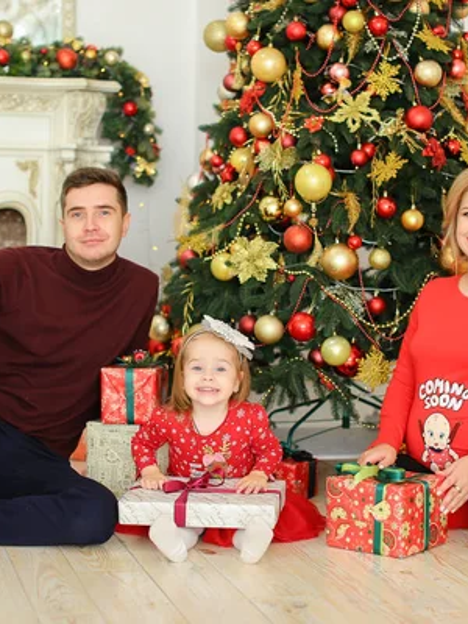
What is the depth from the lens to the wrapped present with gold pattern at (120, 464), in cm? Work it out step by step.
Edge pixels: (85, 459), (168, 459)
Physical span across the view ≈ 20.5 cm
Span in the image = 168 - 85 = 83 px
Focal length ≈ 1190 px
Depth = focal length · physical span / span in the image = 1190 · 20.5 / 83 = 293.9 cm
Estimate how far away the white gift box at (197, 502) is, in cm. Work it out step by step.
Edge pixels: (118, 503), (285, 503)
Physical span across the view ≈ 36.9 cm
Span in the image = 285 - 118 = 167 px
Depth = focal length · physical span / span in the image = 1190 · 36.9 / 167 = 262.9 cm
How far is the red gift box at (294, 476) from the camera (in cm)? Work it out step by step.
Edge pixels: (305, 451), (305, 497)
Physical span across the view ≈ 12.8 cm
Span in the image = 497 - 451 = 46 px
Depth = focal length · physical span / span in the image = 1190 · 12.8 / 46 = 331.1 cm
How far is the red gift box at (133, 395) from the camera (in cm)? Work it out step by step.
Edge pixels: (100, 387), (165, 388)
Physical span across the view ≈ 16.0 cm
Span in the image = √((165 - 100)² + (388 - 387)²) = 65 px
Depth = focal length · physical span / span in the image = 1190 · 16.0 / 65 = 292.9 cm
